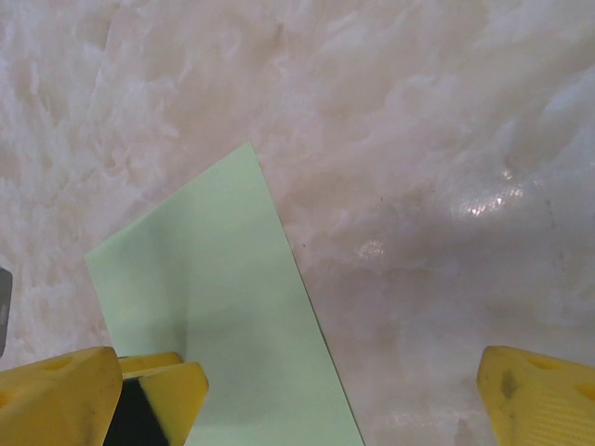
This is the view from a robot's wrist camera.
(1) Can you tell how far point <508, 163> is from the camera?
[A] 0.122 m
[B] 0.258 m
Solution: A
(2) Point <491, 303>: more than 0.2 m from the lens or not?
[A] No
[B] Yes
Solution: A
(3) Which is closer to where the photo was taken from, point <350, 150> or point <260, 421>?
[A] point <350, 150>
[B] point <260, 421>
Solution: A
(4) Depth-wise, which is further back, point <150, 426> or point <229, 396>?
[A] point <229, 396>
[B] point <150, 426>
Solution: A
(5) Along the viewing direction, how far away is point <269, 385>?
[A] 0.363 m
[B] 0.197 m
Solution: B
